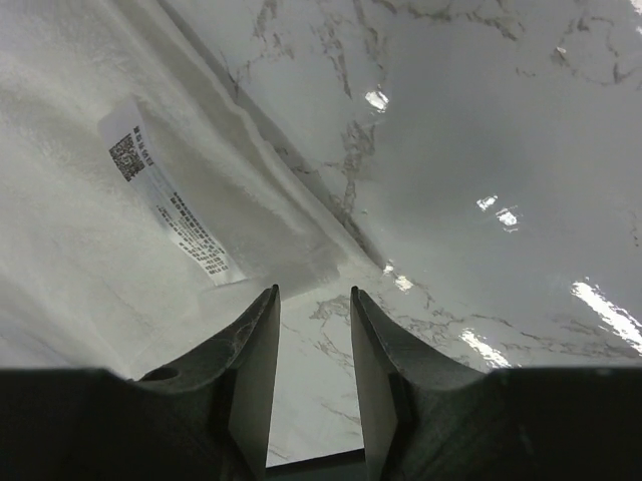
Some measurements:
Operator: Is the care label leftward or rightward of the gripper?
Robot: Easy: left.
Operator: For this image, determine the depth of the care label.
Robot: I'd estimate 15.5 centimetres.
